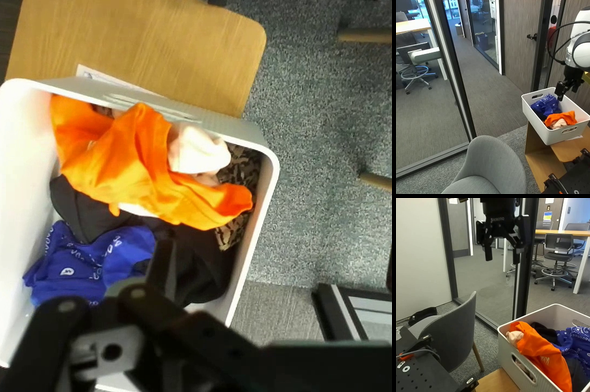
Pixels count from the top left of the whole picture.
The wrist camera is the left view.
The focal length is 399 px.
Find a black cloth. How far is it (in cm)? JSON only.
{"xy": [195, 266], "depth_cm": 50.0}
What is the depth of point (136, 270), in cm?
53.6
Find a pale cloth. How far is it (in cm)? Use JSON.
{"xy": [198, 153], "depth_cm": 36.5}
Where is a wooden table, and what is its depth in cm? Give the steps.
Location: (152, 49)
Endpoints: (18, 25), (258, 65)
Size in the image = √((258 − 18)² + (65 − 25)²) = 243 px
Physical size ≈ 32.4 cm
Depth = focal length × physical size / size in the image = 399 × 32.4 / 243 = 53.2 cm
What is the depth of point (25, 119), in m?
0.45
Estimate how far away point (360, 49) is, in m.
1.10
